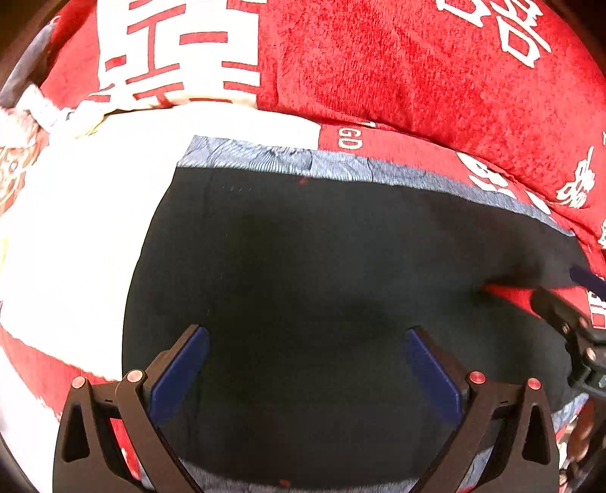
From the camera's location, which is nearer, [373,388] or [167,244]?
[373,388]

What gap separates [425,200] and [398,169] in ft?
0.158

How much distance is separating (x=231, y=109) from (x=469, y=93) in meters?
0.323

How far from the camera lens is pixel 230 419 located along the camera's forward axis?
113 mm

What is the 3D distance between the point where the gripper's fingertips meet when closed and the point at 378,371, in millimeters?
63

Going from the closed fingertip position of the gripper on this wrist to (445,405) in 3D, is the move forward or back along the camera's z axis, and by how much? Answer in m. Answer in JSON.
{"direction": "back", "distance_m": 0.071}

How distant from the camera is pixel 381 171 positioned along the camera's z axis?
223mm

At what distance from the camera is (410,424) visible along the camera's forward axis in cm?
11.2

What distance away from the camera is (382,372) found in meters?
0.132

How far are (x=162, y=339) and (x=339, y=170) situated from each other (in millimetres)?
213

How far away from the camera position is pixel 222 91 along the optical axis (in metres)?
0.252

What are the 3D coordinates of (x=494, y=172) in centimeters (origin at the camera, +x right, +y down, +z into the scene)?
(26.5, -11.4, 22.7)

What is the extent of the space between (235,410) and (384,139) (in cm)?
30.7

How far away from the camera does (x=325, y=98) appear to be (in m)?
0.248

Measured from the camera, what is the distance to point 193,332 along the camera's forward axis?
10.3 cm

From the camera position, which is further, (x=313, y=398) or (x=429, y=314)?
(x=429, y=314)

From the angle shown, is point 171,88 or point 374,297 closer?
point 374,297

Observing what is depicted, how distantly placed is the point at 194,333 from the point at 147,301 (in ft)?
0.228

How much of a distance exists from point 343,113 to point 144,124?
1.036ft

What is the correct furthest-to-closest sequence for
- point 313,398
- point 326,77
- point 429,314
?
1. point 326,77
2. point 429,314
3. point 313,398

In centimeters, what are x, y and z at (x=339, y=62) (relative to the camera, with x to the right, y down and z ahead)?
(4.3, -22.2, 20.0)

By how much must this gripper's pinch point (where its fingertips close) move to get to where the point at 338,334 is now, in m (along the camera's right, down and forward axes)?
(0.024, 0.017, 0.016)

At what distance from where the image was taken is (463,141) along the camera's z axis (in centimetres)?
24.2

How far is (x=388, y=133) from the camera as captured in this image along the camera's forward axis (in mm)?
256

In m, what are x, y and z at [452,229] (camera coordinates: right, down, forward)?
(0.141, -0.024, 0.187)

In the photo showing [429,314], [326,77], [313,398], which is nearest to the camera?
[313,398]

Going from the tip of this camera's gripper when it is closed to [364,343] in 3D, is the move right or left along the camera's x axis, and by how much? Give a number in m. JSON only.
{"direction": "right", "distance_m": 0.041}
